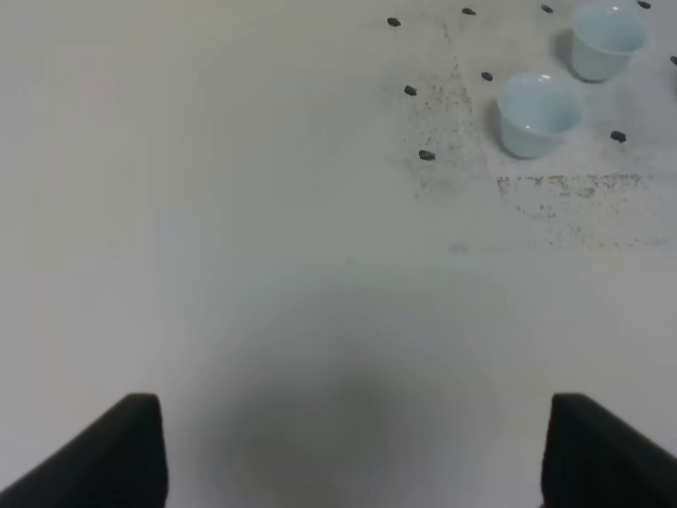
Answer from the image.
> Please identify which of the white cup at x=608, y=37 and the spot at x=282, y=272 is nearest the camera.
The spot at x=282, y=272
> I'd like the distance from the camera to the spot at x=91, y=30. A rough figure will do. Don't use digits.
Forty-seven centimetres
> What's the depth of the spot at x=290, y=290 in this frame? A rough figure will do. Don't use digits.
Thirty-six centimetres
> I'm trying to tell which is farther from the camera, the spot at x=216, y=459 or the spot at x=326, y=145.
The spot at x=326, y=145
